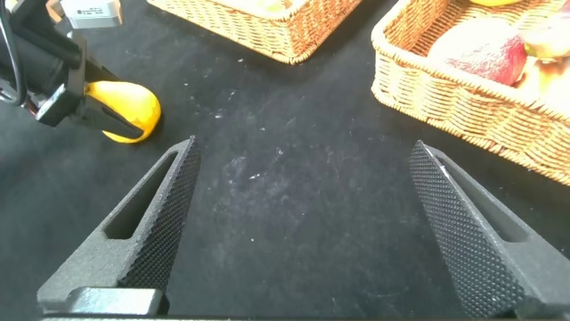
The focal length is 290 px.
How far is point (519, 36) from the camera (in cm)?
20.7
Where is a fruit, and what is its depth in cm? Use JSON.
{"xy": [479, 45], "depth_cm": 21.0}
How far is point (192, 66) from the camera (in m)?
0.412
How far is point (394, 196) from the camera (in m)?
0.248
